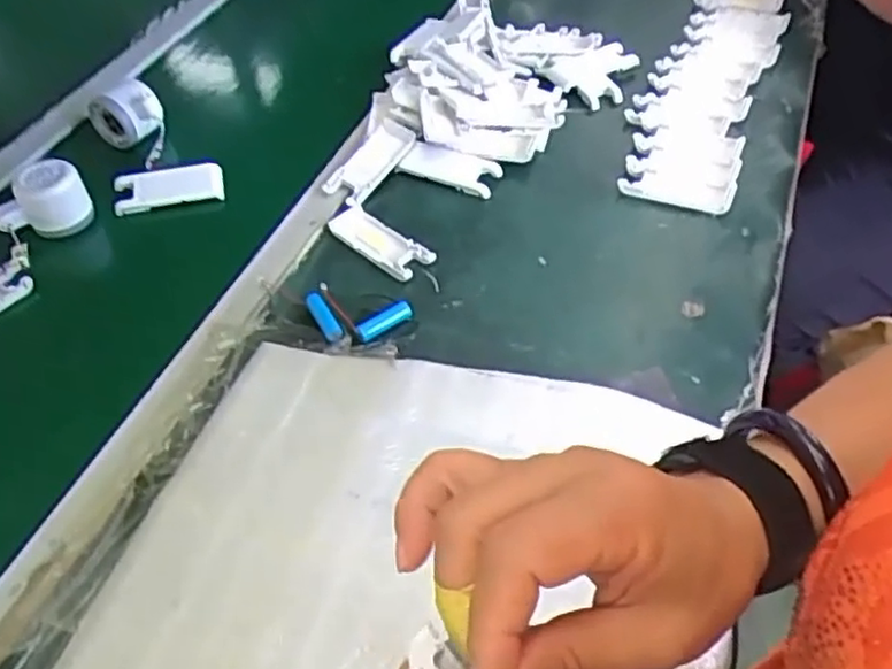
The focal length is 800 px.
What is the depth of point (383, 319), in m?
0.657
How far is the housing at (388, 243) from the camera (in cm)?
72.6
